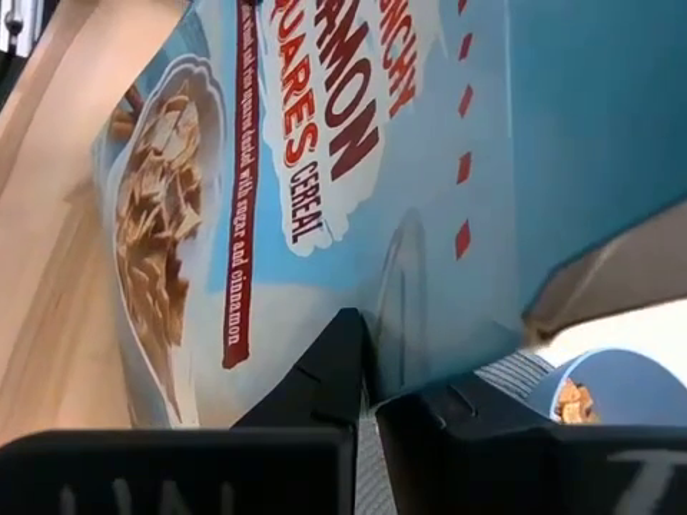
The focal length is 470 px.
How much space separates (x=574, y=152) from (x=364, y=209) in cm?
4.9

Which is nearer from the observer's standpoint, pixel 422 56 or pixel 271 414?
pixel 271 414

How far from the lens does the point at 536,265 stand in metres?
0.068

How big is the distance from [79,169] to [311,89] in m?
0.246

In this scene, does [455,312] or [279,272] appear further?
[279,272]

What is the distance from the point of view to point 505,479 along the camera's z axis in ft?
0.149

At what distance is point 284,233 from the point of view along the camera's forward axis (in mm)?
126

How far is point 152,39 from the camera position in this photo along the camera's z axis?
36.2 cm

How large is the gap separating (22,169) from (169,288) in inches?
8.15

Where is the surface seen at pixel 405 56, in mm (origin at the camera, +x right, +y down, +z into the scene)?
(14, -44, 102)

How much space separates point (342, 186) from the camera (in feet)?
0.373

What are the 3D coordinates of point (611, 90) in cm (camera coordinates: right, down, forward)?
(3.7, -2.3, 6.4)

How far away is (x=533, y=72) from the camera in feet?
0.245

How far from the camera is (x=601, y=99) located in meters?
0.065

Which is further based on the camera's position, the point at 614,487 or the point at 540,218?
the point at 540,218

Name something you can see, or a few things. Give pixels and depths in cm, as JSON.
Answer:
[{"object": "cereal box", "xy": [347, 186], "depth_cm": 11.3}]

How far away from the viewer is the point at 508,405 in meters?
0.065

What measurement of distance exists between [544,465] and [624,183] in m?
0.040
